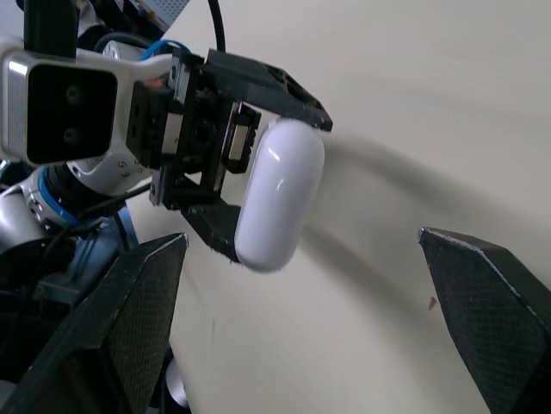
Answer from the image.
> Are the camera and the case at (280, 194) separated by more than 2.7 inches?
yes
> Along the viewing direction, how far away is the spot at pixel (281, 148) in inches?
4.0
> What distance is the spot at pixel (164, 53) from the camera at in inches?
7.9
